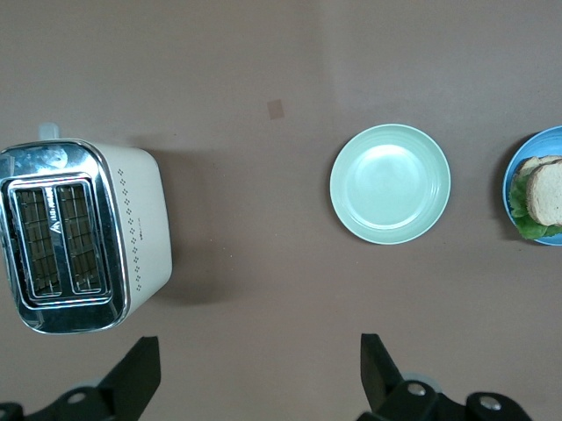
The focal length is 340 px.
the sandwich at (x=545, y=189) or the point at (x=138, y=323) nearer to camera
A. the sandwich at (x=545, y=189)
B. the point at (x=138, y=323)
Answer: A
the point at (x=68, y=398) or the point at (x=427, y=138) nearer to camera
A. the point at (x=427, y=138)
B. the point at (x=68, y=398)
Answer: B
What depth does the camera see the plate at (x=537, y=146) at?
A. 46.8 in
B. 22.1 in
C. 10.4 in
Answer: B
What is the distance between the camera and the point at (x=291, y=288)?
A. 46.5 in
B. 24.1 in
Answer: B
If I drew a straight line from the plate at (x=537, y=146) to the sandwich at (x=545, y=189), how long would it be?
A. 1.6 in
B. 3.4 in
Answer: B
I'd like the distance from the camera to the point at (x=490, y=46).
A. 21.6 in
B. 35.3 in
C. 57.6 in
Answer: A
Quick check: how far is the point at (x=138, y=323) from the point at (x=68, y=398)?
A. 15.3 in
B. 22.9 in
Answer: B
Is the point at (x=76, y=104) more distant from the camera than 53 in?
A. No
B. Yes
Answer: A
